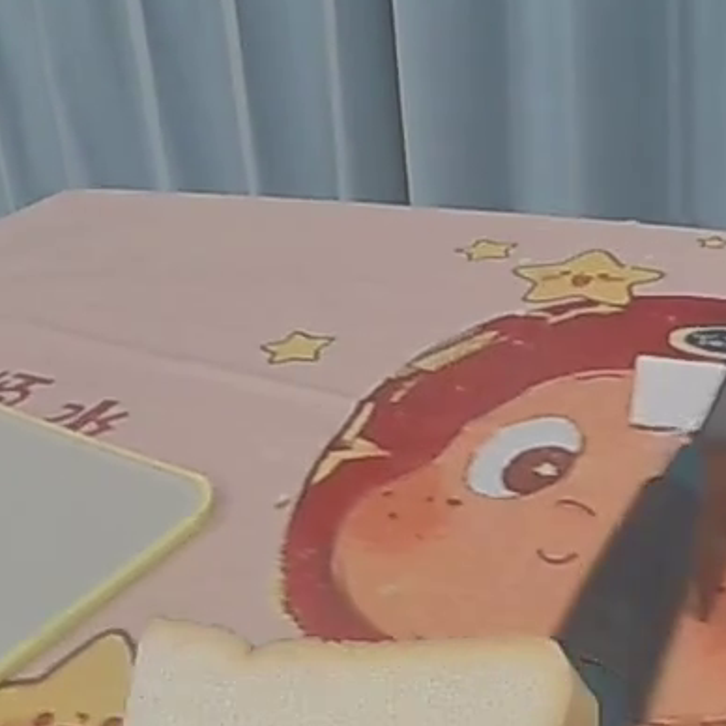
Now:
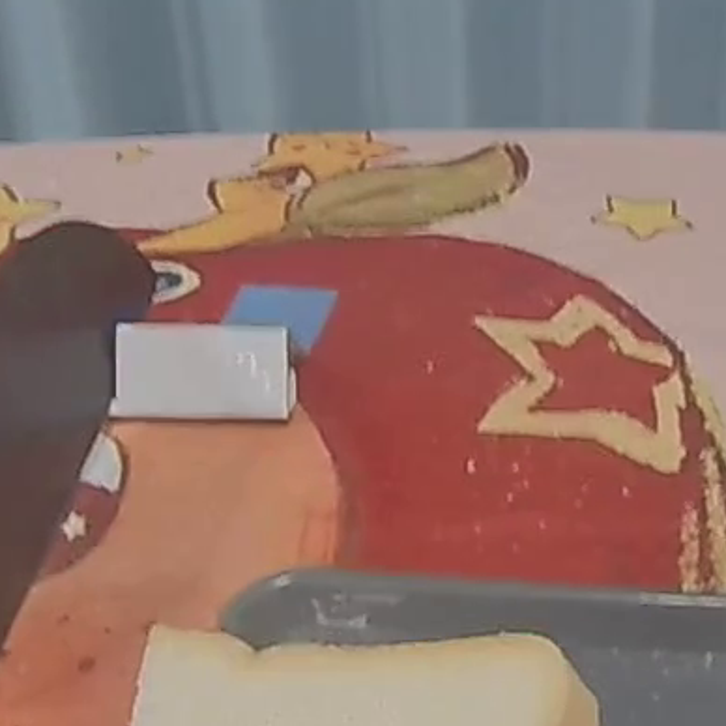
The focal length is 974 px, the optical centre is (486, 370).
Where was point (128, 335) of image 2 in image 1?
out of view
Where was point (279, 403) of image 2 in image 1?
out of view
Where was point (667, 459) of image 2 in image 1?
out of view
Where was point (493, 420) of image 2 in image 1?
out of view
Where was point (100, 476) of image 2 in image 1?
out of view
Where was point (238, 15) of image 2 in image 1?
out of view
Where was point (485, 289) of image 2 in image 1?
out of view
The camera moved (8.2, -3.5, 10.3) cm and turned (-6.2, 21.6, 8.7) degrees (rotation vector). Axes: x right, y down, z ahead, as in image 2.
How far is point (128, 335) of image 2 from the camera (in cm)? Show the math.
Match in image 1: out of view, so can't triangulate
Depth by eye ≈ 28.5 cm
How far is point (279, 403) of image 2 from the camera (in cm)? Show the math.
Match in image 1: out of view, so can't triangulate
Depth by eye ≈ 28.7 cm
